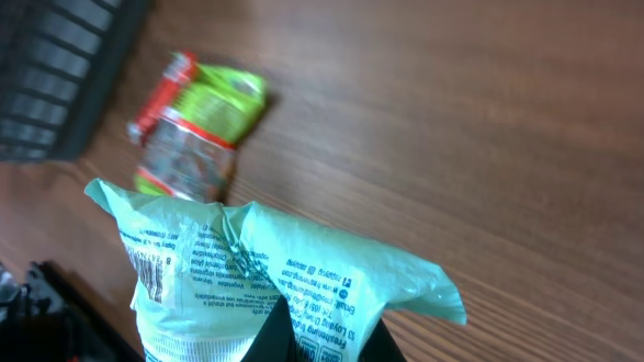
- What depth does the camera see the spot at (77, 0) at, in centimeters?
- 45.1 centimeters
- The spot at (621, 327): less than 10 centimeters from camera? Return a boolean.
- false
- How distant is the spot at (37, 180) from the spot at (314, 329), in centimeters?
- 67.9 centimeters
